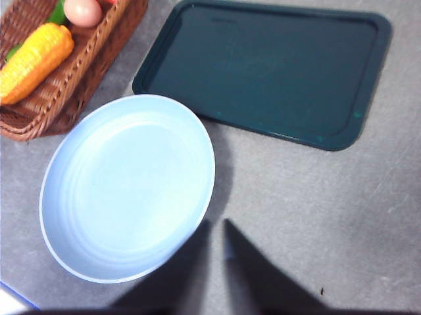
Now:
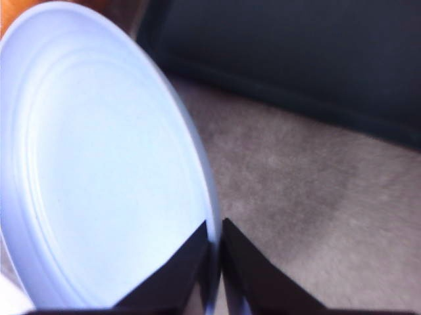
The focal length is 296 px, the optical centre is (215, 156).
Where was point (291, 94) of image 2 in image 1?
[242, 116]
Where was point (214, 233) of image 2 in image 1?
moved
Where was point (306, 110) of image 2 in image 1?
[251, 126]
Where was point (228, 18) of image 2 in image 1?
[200, 70]
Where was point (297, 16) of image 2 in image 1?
[245, 69]
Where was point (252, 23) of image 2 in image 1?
[216, 73]
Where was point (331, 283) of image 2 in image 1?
[271, 245]
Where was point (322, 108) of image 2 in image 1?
[262, 124]
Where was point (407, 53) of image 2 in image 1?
[313, 90]
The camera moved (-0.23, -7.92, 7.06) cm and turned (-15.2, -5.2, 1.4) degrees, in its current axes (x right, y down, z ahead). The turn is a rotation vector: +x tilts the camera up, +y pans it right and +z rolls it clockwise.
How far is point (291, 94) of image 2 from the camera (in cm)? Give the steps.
Match in image 1: (242, 116)
Lens distortion: small
With the camera's turn undone = (242, 116) rotated by (15.2, 5.2, -1.4) degrees = (271, 29)
Disparity in y = 29 - 94 = -65 px
Pixels from centre = 29 - 156 = -127 px
Depth = (focal length * move down - pixels from centre * move ahead) / disparity = (296 * (-7.92) - (-127) * 7.06) / (-65) = (-2344.32 - (-896.62)) / (-65) = -1447.7 / (-65) = 22.3 cm
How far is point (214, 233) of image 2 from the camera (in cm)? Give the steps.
Match in image 1: it moved, so can't triangulate
Estimated depth ≈ 9.8 cm
